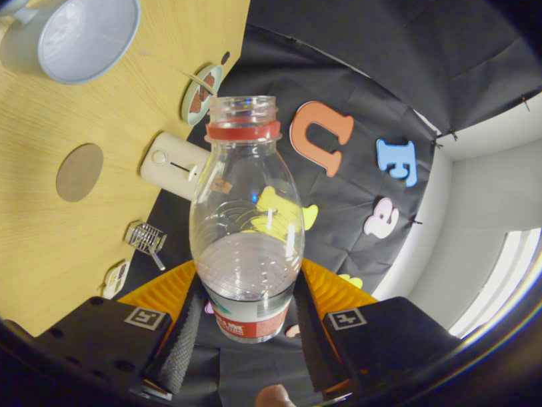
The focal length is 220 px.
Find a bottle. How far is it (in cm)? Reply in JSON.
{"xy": [246, 227], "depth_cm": 8.9}
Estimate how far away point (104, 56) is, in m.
0.100
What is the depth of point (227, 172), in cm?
9.1
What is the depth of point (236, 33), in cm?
54.1
